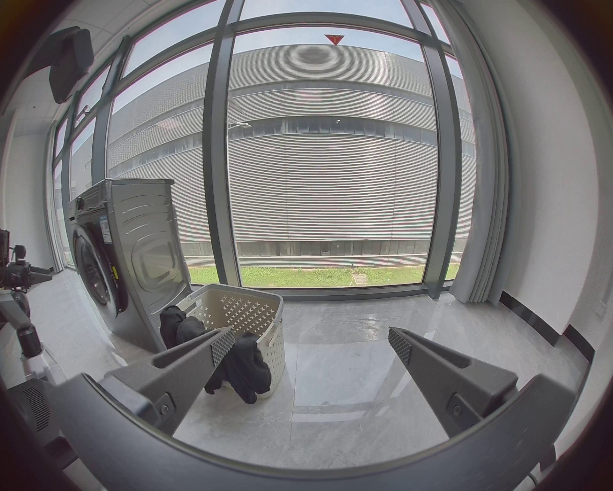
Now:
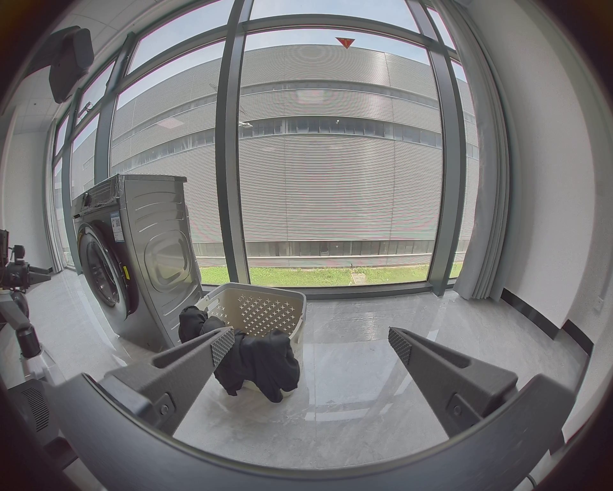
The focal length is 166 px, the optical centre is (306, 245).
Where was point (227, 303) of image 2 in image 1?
[210, 303]
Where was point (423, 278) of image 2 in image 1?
[419, 280]
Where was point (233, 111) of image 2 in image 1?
[220, 114]
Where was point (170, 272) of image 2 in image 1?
[158, 272]
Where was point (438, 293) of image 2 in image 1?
[433, 295]
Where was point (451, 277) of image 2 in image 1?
[447, 279]
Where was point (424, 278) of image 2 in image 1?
[420, 280]
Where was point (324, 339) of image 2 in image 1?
[310, 341]
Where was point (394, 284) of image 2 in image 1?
[387, 286]
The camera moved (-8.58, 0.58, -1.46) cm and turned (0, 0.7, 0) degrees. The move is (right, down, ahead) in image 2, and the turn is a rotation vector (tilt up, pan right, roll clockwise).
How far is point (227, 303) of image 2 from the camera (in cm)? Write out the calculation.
In image 1: (210, 303)
Lens distortion: too large to triangulate
Estimated depth ~ 64.9 cm
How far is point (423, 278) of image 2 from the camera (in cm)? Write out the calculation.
In image 1: (419, 280)
Lens distortion: too large to triangulate
Estimated depth ~ 118.6 cm
